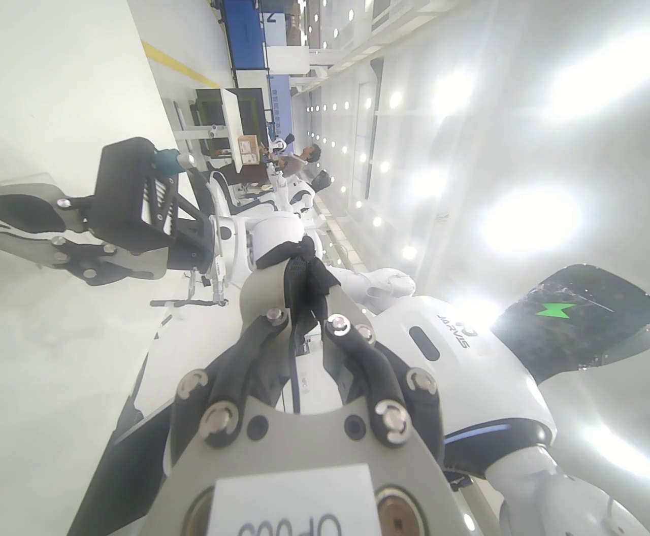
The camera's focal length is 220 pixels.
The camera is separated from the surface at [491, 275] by 354.0 centimeters.
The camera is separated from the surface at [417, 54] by 398.0 centimeters.
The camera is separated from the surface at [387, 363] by 7.6 centimeters.
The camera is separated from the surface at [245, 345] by 8.3 centimeters.
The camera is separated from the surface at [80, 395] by 26.0 centimeters.
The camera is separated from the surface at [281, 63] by 544.9 centimeters.
